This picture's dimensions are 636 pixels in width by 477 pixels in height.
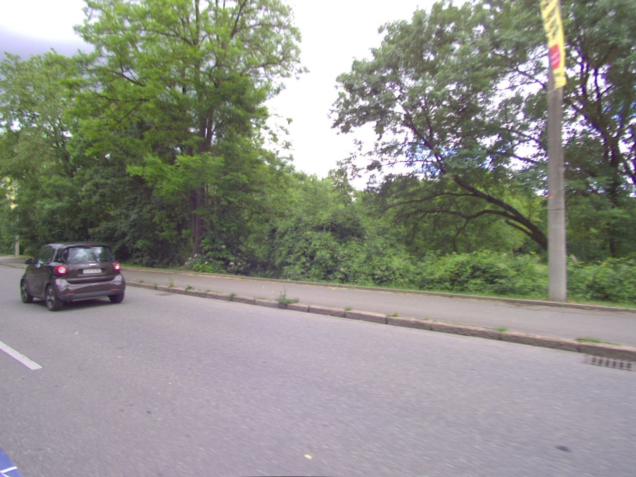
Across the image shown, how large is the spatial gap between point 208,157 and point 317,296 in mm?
6549

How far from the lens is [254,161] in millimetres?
15495

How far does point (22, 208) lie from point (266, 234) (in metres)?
27.9

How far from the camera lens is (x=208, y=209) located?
16.6m

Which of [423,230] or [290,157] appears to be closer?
[290,157]

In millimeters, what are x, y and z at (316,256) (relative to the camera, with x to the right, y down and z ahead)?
(-64, 597, 13237)

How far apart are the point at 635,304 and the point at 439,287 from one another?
4.07 meters

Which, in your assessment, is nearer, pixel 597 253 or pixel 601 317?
pixel 601 317

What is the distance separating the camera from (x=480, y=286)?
10.2 meters

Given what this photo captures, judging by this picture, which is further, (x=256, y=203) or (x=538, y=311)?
(x=256, y=203)

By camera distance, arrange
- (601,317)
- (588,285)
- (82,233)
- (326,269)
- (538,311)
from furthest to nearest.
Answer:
(82,233)
(326,269)
(588,285)
(538,311)
(601,317)

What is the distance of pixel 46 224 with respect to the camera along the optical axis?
25.0 meters

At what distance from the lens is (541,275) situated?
982cm

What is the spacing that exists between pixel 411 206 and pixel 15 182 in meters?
30.8

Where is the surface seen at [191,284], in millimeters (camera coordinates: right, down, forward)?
(-4063, 1424, 12521)

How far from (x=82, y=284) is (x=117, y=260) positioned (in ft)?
2.80

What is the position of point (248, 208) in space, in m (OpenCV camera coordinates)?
(-3.41, -1.43, 19.26)

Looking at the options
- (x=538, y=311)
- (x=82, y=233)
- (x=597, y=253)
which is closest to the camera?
(x=538, y=311)

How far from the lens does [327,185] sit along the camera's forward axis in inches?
1996

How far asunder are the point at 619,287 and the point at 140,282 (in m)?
9.92

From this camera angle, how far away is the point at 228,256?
15.8 meters

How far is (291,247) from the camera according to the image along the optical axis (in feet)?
44.1

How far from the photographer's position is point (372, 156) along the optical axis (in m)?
23.1
